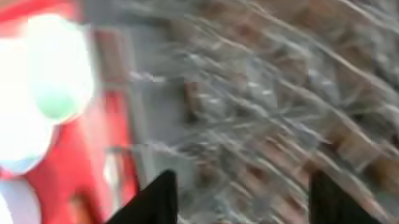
How far is it from the fingertips to the rack near x=373, y=41? I need it in cm. A rough figure will do. 18 cm
